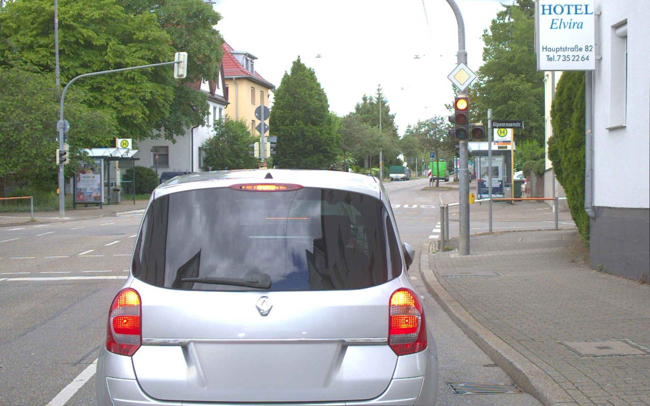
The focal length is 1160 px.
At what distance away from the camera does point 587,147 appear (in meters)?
17.5

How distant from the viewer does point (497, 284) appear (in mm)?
15727

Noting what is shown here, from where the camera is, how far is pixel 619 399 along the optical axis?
306 inches

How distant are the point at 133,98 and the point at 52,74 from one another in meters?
4.68

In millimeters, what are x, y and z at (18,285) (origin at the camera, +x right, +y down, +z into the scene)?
(-4474, 1262, 17075)

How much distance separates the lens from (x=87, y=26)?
2466 inches

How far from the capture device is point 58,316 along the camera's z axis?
12.9 m

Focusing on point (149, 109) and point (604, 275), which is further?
point (149, 109)

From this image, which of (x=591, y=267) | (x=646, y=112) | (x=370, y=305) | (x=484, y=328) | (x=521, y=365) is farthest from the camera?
(x=591, y=267)

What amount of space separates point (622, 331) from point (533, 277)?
19.4 ft

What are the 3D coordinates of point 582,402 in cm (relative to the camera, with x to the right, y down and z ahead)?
(174, 135, 777)

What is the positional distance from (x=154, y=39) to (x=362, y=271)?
60751mm

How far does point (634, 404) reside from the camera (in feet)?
25.0

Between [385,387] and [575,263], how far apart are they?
14.0 meters

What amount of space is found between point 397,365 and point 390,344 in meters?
0.26

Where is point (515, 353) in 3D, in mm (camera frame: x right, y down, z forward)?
(1588, 1267, 9549)

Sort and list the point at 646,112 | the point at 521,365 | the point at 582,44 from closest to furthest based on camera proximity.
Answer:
the point at 521,365 < the point at 646,112 < the point at 582,44

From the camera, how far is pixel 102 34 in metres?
62.1

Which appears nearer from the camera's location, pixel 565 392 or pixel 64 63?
pixel 565 392

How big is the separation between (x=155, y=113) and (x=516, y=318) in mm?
53099

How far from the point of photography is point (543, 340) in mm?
10288

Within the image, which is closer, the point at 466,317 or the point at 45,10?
the point at 466,317

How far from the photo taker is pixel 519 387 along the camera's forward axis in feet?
28.4
